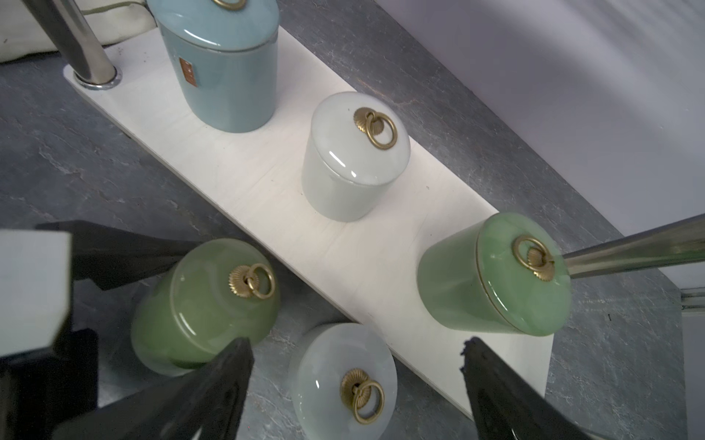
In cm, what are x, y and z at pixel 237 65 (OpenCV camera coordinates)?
(-8.1, -9.6, 17.1)

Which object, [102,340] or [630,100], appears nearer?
[102,340]

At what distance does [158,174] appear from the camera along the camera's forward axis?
0.26 metres

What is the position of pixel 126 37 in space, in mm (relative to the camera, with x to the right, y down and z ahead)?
(-265, -192, 286)

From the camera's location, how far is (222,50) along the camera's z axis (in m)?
0.16

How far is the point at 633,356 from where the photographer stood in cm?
38.5

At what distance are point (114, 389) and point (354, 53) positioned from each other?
48.6 centimetres

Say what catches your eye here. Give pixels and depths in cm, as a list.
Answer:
- green canister (496,277): 15.8 cm

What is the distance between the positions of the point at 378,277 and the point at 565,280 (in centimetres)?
13.7

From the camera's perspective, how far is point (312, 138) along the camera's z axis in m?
0.17

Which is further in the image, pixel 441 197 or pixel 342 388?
pixel 441 197

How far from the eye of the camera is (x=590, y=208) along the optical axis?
48.9 cm

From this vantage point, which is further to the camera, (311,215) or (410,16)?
(410,16)

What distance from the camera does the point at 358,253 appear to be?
0.23 metres

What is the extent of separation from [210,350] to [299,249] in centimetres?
10.1

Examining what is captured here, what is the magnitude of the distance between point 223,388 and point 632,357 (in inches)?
23.09

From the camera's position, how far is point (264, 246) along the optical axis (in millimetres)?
212

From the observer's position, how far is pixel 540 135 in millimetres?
477
